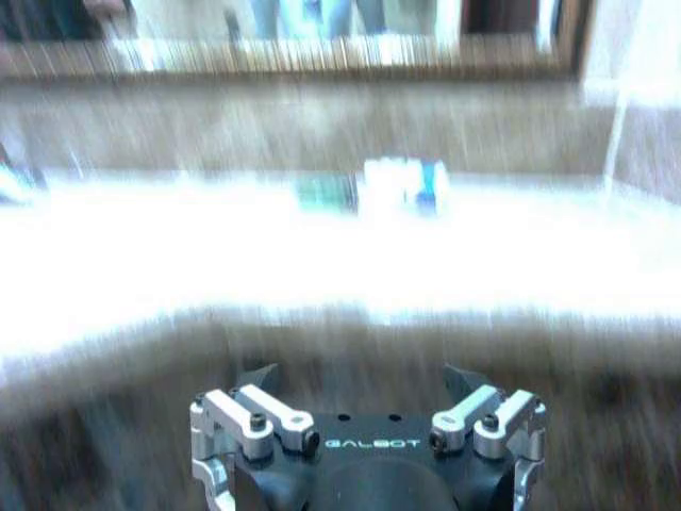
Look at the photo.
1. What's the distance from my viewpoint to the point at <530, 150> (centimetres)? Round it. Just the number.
58
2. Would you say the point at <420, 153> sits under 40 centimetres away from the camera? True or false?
False
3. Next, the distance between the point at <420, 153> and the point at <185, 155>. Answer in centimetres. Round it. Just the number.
44
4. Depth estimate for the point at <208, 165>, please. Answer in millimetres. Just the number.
654
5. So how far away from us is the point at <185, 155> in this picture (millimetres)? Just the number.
654
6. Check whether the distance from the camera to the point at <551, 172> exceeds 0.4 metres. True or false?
True
